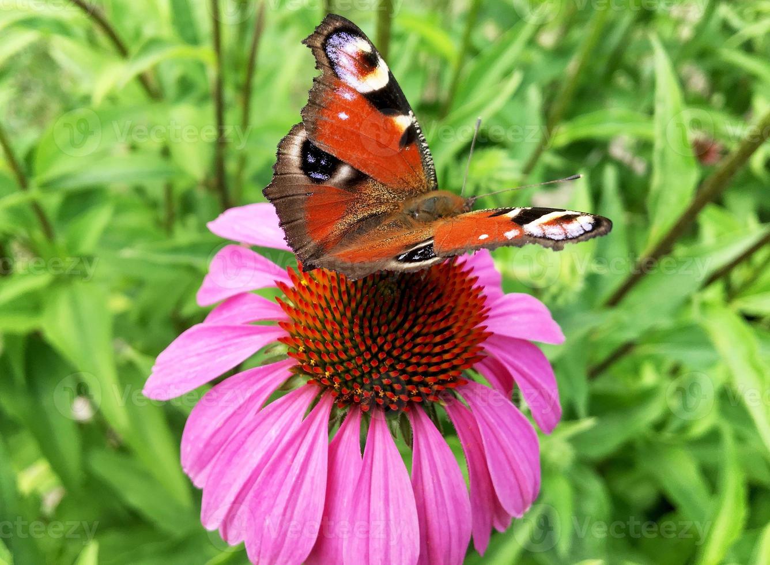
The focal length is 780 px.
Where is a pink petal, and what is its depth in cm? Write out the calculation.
Pixel: (475, 474)
Edge pixels: (461, 403), (483, 554)
Size in pixels = sqrt((483 - 461)^2 + (554 - 403)^2) = 153 px
Actual size ≈ 2.5 cm
Depth = focal length * actual size / size in pixels = 780 * 2.5 / 153 = 12.7 cm
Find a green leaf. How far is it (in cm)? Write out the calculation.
Pixel: (669, 151)
Edge pixels: (657, 38), (661, 236)
Size in pixels = sqrt((661 - 657)^2 + (236 - 38)^2) = 198 px
Actual size ≈ 4.4 cm
Depth = focal length * actual size / size in pixels = 780 * 4.4 / 198 = 17.3 cm
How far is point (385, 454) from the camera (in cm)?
12.5
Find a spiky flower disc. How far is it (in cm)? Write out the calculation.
Pixel: (385, 332)
Edge pixels: (280, 340), (487, 332)
Size in pixels = sqrt((487 - 280)^2 + (340 - 332)^2) = 207 px
Actual size ≈ 3.6 cm
Depth = focal length * actual size / size in pixels = 780 * 3.6 / 207 = 13.6 cm
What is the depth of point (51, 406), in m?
0.188
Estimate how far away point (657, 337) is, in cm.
19.2
